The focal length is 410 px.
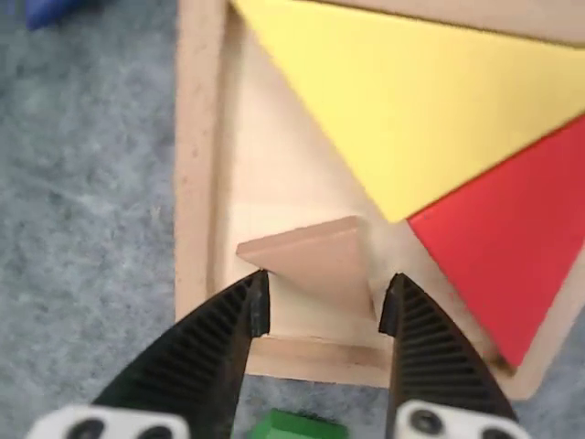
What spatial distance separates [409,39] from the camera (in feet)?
0.298

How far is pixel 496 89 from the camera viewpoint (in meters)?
0.095

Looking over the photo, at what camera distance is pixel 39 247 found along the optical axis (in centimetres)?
12.6

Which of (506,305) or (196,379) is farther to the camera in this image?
(506,305)

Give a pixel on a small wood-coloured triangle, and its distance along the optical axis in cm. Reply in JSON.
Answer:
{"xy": [315, 261], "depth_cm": 11.8}

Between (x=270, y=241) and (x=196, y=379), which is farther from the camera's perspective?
(x=270, y=241)

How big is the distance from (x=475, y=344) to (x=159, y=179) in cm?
11.5

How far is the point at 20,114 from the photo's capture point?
0.107 metres

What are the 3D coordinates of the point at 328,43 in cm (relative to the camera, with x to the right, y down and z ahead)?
(0.6, -3.9, 9.1)

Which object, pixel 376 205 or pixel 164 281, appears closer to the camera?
pixel 376 205

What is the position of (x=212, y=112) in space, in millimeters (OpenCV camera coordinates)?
(-21, -25, 98)

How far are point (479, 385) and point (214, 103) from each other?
8.4 centimetres

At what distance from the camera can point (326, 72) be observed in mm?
94

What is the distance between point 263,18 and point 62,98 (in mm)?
57

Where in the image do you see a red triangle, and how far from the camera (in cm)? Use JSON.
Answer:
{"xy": [503, 247], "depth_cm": 11.5}

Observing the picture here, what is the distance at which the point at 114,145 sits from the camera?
111mm

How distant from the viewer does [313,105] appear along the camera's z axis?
0.097m

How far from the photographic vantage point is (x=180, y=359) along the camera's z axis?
0.090m

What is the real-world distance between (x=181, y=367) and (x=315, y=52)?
7.4 centimetres
